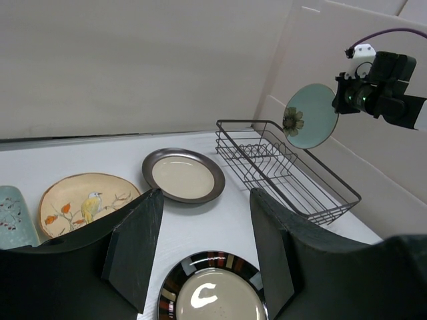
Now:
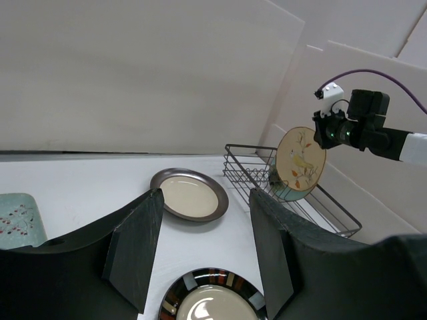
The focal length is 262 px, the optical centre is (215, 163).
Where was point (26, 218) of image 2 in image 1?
[13, 212]
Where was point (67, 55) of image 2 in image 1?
[37, 30]
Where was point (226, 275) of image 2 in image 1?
[225, 258]
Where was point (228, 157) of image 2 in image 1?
[220, 134]
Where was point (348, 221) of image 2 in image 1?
[348, 193]
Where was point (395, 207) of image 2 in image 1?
[394, 176]
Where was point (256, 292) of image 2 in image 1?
[257, 272]
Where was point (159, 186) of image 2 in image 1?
[152, 168]
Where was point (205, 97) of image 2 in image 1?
[195, 70]
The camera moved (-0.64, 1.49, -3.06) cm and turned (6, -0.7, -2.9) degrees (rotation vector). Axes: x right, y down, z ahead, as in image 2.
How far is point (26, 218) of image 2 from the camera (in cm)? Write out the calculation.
Match in image 1: (13, 212)
Lens distortion: small
Corrected for the turn = (13, 212) rotated by (-6, 0.7, 2.9) degrees = (10, 230)
Parallax in x = 10 - 26 = -16 px
Pixels from centre = 10 - 215 = -205 px
Depth = (focal length * move right - pixels from centre * move ahead) / parallax = (262 * (-0.64) - (-205) * (-3.06)) / (-16) = (-167.68 - 627.3) / (-16) = -794.98 / (-16) = 49.7 cm
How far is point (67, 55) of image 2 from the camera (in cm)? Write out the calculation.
Match in image 1: (37, 30)
Lens distortion: small
Corrected for the turn = (37, 30) rotated by (-6, 0.7, 2.9) degrees = (56, 56)
Parallax in x = 56 - 67 = -11 px
Pixels from centre = 56 - 215 = -159 px
Depth = (focal length * move right - pixels from centre * move ahead) / parallax = (262 * (-0.64) - (-159) * (-3.06)) / (-11) = (-167.68 - 486.54) / (-11) = -654.22 / (-11) = 59.5 cm
